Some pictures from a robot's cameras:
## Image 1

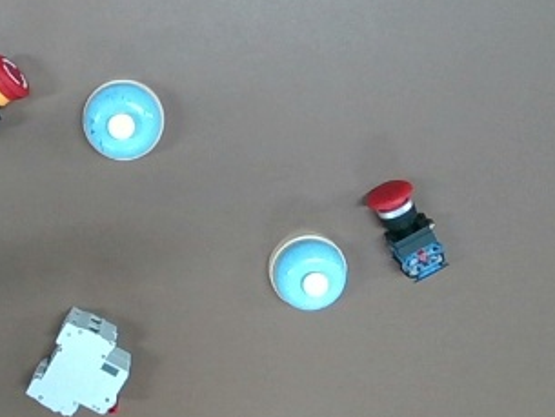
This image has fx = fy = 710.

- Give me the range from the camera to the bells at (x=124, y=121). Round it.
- 52 cm
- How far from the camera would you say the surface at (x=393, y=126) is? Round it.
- 59 cm
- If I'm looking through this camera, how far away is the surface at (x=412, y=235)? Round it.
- 58 cm
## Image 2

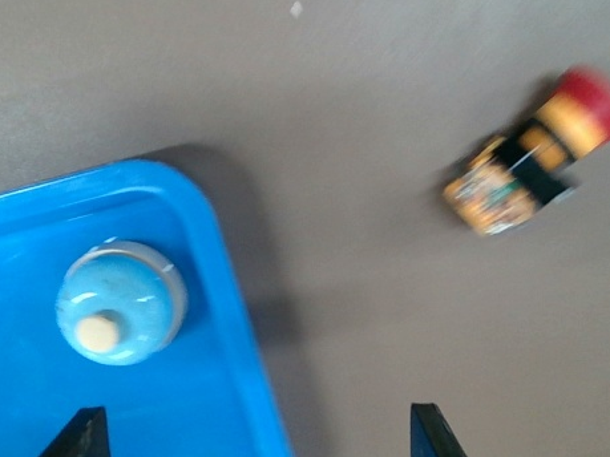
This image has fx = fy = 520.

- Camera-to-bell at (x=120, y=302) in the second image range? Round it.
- 25 cm
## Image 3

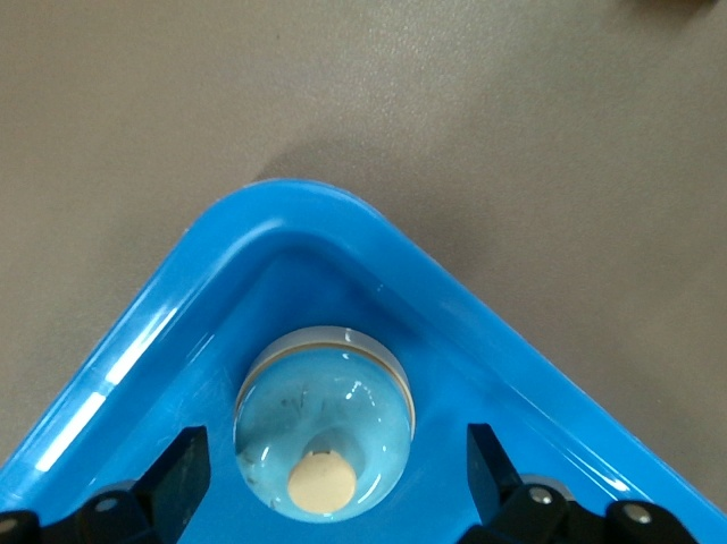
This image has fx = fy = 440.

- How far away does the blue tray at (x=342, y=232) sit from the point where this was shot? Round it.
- 12 cm
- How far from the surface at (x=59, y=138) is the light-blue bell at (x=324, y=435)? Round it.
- 13 cm
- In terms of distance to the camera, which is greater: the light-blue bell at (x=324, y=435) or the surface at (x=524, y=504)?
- the light-blue bell at (x=324, y=435)
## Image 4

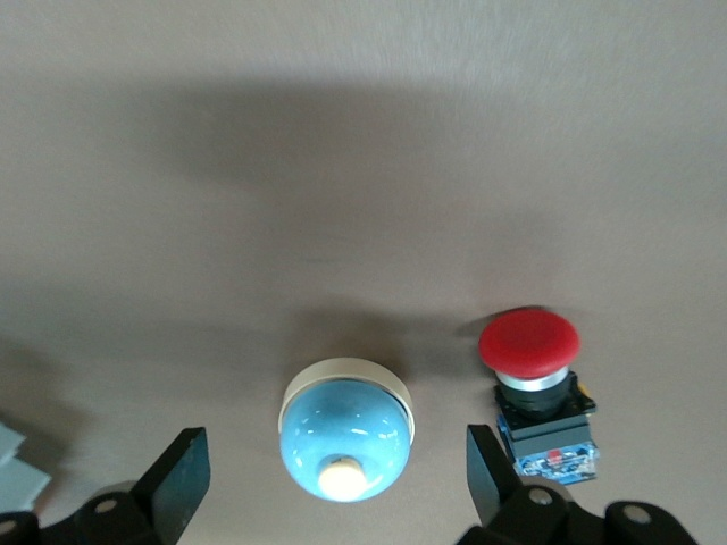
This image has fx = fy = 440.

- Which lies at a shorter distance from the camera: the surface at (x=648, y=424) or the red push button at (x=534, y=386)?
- the red push button at (x=534, y=386)
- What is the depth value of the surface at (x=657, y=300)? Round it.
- 18 cm
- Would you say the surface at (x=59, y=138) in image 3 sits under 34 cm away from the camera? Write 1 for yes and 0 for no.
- 1
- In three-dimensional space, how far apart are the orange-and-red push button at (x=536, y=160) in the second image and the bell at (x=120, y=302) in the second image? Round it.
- 20 cm
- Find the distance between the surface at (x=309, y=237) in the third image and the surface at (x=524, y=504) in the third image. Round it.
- 9 cm
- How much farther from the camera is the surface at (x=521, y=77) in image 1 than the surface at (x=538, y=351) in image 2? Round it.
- 31 cm
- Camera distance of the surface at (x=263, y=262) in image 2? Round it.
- 28 cm
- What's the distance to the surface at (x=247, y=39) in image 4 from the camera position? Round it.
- 15 cm
